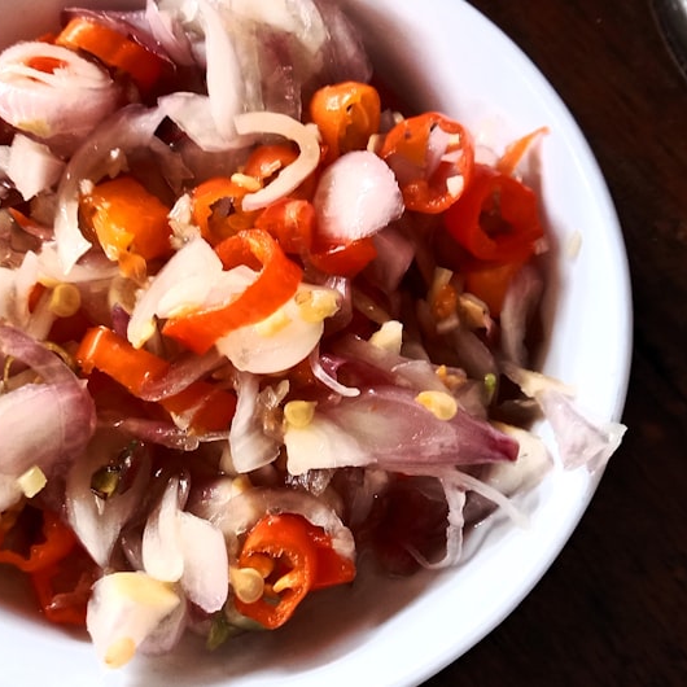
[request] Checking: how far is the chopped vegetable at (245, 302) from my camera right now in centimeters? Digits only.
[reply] 17.5
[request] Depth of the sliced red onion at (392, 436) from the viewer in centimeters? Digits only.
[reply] 17.8
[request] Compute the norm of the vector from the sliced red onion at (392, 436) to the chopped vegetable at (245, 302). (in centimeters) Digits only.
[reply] 2.5
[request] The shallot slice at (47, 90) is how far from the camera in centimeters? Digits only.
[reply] 18.5
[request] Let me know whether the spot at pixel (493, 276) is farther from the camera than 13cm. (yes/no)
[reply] yes
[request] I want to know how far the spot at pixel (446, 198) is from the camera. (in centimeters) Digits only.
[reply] 18.4
